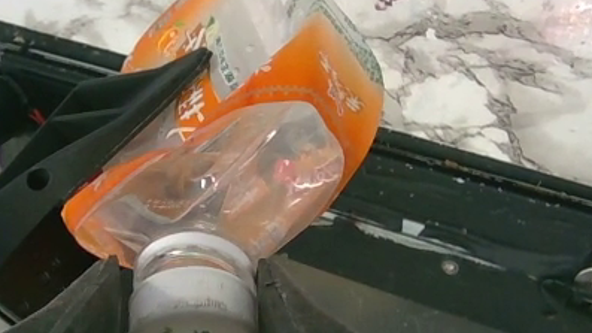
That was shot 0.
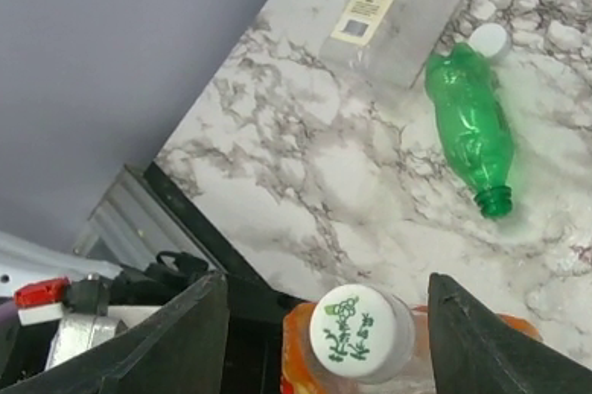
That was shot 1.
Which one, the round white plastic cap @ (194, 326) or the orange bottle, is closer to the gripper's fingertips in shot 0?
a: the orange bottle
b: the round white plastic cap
b
